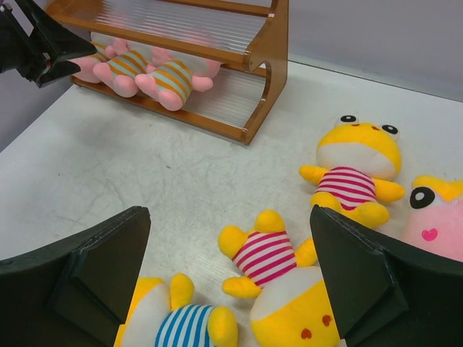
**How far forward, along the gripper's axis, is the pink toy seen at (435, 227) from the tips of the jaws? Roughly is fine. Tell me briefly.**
6 centimetres or so.

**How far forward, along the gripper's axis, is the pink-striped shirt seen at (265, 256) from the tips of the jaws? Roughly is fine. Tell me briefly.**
7 centimetres or so.

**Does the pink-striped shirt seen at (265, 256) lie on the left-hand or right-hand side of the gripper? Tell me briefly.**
My answer: right.

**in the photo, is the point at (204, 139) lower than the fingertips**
No.

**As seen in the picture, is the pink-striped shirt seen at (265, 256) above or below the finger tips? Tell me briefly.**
The pink-striped shirt seen at (265, 256) appears below the finger tips in the picture.

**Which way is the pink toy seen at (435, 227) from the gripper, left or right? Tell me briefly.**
The pink toy seen at (435, 227)? right.

